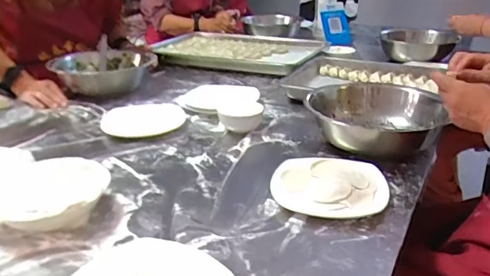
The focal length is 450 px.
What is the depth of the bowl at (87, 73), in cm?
125.1
